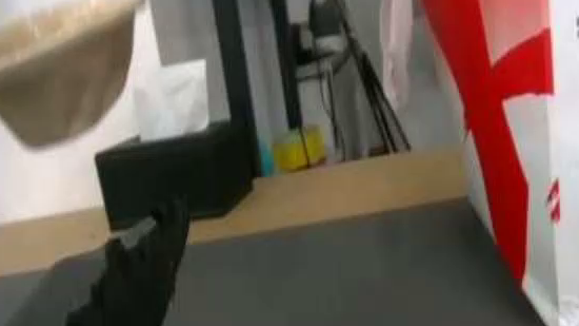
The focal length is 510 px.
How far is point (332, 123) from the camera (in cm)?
216.8
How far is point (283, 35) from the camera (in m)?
1.51
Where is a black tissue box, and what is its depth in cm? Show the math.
Position in the image: (201, 168)
Opposite edges: (102, 191), (250, 163)
Size in the image = √((250 - 102)² + (191 - 163)²) = 151 px
Physical size ≈ 22.8 cm
Distance = focal length · physical size / size in the image = 510 · 22.8 / 151 = 77.0 cm
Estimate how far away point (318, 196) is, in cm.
77.4
